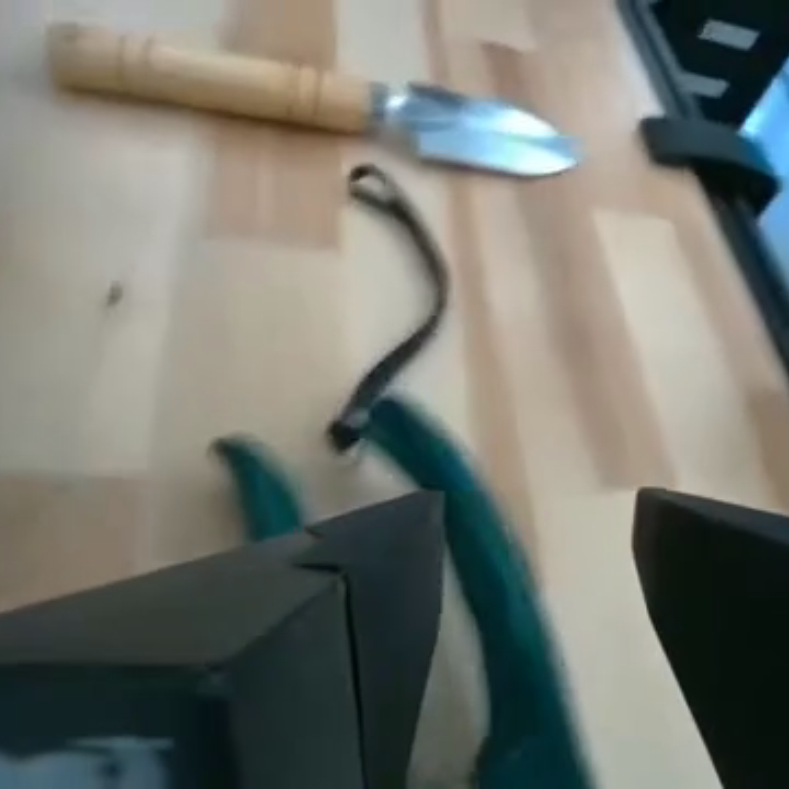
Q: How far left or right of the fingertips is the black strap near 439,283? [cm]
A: Approximately 2.2 centimetres left.
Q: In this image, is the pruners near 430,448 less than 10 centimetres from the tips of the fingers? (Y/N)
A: Y
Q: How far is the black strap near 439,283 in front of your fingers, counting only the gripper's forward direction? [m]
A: It's 0.113 metres.
